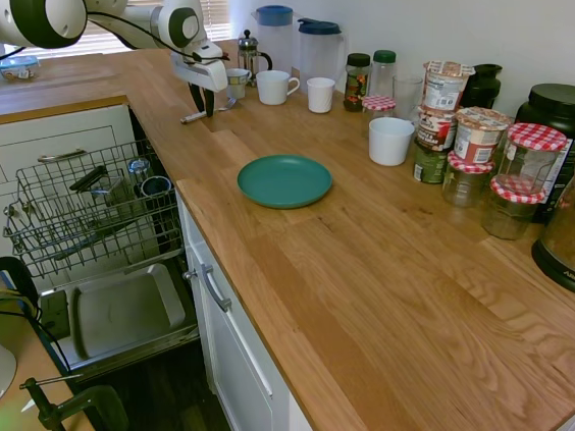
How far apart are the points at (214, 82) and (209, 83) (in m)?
0.027
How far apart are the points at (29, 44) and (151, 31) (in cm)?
36.8
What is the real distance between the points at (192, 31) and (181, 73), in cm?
20.1
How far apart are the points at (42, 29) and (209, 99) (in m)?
0.587
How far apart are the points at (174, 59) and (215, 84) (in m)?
0.175
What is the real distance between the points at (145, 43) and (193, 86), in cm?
21.3
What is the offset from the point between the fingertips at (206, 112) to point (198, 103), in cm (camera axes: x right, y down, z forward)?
-2.3, -2.6, -0.6
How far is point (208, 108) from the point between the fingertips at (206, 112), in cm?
4.1
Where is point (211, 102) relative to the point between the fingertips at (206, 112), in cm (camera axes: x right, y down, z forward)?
2.4, -1.9, -5.0
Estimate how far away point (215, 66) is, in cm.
100.3
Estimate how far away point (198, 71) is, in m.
1.048
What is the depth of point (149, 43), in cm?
91.5
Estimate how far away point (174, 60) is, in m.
1.098
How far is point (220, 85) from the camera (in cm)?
102.7
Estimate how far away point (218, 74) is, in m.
1.013
